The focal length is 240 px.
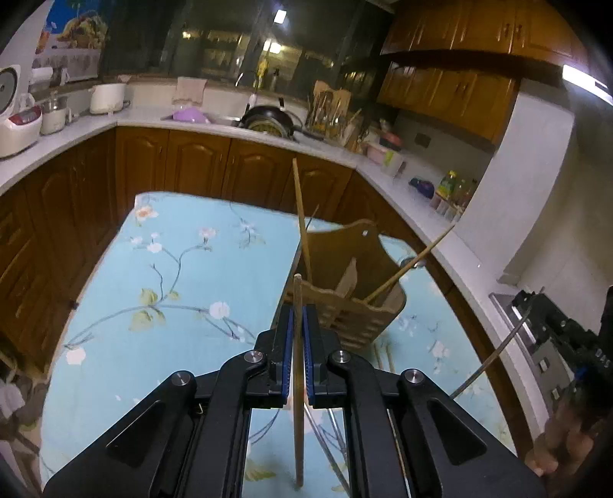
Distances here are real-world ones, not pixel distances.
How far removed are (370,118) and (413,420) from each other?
2143mm

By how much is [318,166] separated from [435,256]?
0.846m

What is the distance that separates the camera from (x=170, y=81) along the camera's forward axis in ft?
3.981

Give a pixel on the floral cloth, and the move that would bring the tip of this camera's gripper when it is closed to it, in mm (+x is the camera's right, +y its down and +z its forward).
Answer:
(172, 268), offset (-206, -6, 232)

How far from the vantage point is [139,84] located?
1.148m

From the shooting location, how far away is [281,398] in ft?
0.231

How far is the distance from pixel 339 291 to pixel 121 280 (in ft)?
1.095

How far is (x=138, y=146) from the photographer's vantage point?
1008 mm

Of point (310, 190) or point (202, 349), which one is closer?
point (202, 349)

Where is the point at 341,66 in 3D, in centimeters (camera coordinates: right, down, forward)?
(37.4, -148.4, 144.2)

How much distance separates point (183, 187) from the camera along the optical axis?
1.226 metres

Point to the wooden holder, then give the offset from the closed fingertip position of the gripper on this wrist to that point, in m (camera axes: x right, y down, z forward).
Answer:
[364, 307], offset (0.083, 0.031, 0.138)

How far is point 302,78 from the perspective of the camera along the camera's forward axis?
147.5cm

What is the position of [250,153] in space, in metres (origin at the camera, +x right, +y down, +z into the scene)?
(-0.236, -0.525, 1.177)

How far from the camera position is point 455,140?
114.5 cm

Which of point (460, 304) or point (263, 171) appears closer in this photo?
point (460, 304)

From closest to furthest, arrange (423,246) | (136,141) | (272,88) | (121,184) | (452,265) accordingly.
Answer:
1. (452,265)
2. (423,246)
3. (136,141)
4. (121,184)
5. (272,88)

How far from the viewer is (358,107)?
1661mm

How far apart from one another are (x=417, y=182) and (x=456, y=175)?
0.957 ft
